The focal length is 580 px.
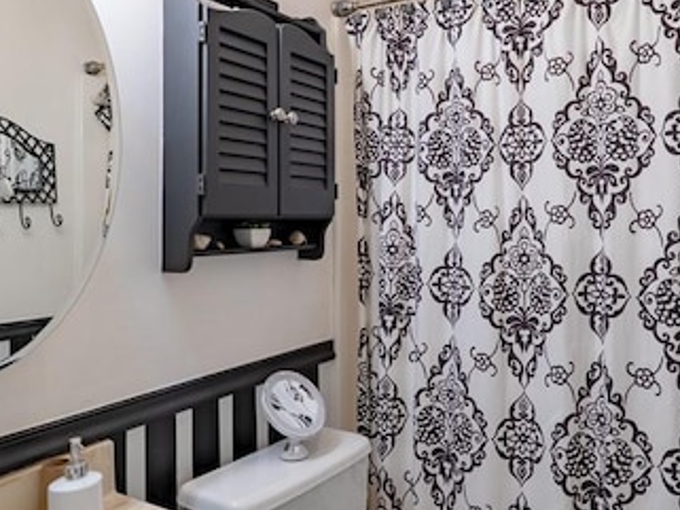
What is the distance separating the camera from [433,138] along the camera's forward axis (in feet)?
5.17

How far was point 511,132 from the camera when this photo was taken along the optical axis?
1.45 meters

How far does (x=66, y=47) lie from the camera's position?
107 cm

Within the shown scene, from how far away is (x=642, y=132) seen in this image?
127 centimetres

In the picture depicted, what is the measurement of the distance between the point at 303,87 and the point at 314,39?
0.48ft

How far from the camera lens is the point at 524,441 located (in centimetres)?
149

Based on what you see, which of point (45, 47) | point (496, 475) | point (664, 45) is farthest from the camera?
point (496, 475)

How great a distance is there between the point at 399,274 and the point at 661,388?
718 mm

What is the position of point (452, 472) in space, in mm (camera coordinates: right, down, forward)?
(312, 582, 1606)

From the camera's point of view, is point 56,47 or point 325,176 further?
point 325,176

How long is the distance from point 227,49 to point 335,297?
80 cm

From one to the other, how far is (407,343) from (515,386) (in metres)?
0.32

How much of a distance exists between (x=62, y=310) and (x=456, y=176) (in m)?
0.96

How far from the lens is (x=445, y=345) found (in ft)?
5.20

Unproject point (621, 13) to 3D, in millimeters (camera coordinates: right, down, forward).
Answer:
(677, -579, 1284)

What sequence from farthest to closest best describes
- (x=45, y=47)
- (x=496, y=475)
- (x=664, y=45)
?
(x=496, y=475), (x=664, y=45), (x=45, y=47)

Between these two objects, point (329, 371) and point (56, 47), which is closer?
point (56, 47)

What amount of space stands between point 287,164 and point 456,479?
3.12 ft

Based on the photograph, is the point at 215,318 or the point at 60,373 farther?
the point at 215,318

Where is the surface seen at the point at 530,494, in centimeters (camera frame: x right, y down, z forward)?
(49, 60, 149)

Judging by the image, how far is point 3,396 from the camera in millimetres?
1048

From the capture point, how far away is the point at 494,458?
1.54 metres

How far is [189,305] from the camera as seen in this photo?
4.37ft
